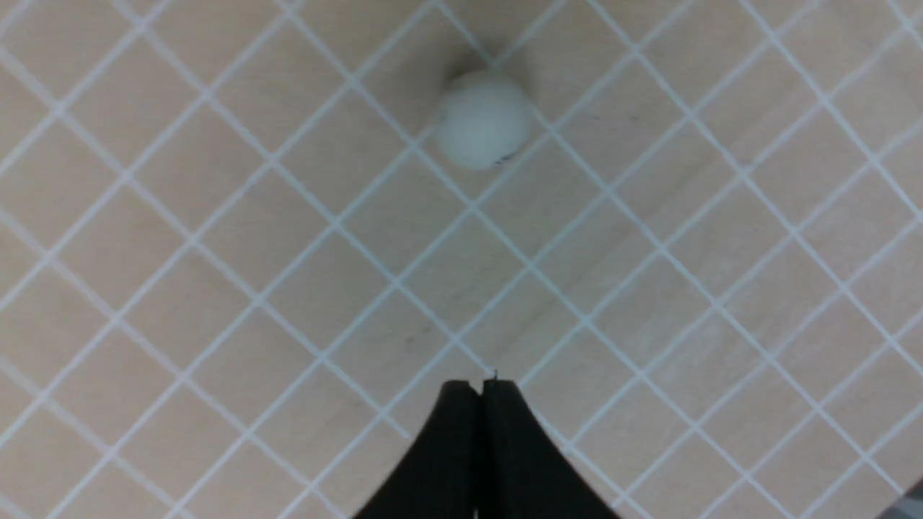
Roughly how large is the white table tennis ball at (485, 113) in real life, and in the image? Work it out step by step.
Real span ≈ 3.9 cm
Edge pixels: (476, 169), (493, 70)
Apparent span = √((493 − 476)² + (169 − 70)²) = 100 px
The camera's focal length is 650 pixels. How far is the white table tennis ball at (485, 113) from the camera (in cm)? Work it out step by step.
Depth = focal length × real span ÷ apparent span = 650 × 3.9 ÷ 100 = 25.4 cm
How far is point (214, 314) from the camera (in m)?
0.288
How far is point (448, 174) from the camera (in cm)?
28.8
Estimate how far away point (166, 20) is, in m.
0.272
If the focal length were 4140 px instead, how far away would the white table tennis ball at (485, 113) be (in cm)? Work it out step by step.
Depth = focal length × real span ÷ apparent span = 4140 × 3.9 ÷ 100 = 161.5 cm
